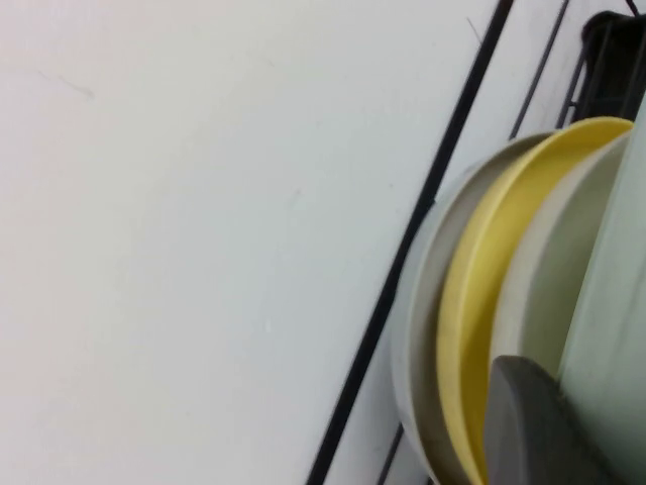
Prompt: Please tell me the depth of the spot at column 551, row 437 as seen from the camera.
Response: 8 cm

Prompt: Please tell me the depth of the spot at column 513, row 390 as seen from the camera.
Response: 10 cm

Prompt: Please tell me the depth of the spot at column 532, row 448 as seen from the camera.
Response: 8 cm

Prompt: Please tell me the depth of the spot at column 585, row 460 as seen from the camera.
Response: 8 cm

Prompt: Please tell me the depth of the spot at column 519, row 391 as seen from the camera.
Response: 10 cm

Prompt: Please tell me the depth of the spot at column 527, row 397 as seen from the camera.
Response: 9 cm

